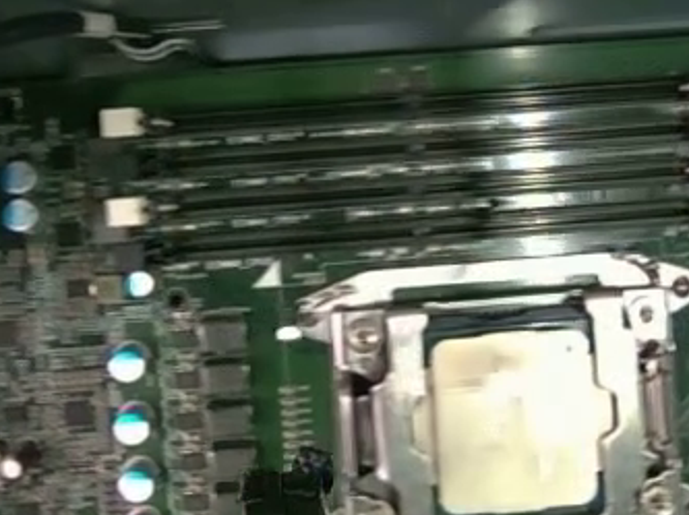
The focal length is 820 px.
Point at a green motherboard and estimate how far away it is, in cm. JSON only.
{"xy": [106, 251], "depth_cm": 18.7}
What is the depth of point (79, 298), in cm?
20.4
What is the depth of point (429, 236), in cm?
20.5
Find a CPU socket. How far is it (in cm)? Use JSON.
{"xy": [507, 400], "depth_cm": 19.8}
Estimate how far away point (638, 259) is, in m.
0.204
